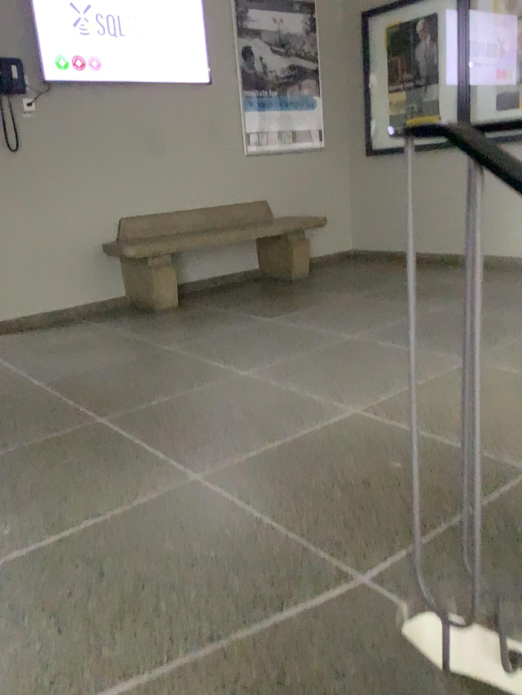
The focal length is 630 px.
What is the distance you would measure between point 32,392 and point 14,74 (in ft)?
6.99

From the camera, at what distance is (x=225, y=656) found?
1196mm

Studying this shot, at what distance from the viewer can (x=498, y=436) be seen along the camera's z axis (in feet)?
6.78

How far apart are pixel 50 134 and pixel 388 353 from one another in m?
2.62

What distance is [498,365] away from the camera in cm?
267

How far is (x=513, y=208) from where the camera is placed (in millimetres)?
4479

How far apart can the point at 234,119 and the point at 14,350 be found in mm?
2528

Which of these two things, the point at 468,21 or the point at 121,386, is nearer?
the point at 121,386

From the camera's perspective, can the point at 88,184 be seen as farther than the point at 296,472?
Yes

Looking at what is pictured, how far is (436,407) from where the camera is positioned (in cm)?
232

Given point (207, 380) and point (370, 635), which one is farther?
point (207, 380)

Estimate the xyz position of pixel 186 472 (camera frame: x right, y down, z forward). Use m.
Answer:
(-0.23, 0.39, 1.96)

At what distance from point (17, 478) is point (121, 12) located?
11.1 feet

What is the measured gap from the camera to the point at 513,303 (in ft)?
11.9

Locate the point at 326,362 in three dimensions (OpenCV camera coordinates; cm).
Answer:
(30, 7, 289)

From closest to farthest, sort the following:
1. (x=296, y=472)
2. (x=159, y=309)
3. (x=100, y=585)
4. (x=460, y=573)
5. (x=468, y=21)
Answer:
(x=460, y=573) → (x=100, y=585) → (x=296, y=472) → (x=159, y=309) → (x=468, y=21)

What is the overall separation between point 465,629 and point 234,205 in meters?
4.07

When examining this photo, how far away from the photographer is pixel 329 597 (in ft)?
4.37

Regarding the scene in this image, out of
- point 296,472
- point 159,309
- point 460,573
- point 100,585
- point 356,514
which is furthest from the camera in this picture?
point 159,309

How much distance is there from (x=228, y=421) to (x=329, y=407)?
39cm

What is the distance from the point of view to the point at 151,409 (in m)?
2.51

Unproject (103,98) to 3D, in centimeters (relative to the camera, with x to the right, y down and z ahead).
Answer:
(-105, -166, 421)

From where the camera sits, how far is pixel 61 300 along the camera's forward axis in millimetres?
4253
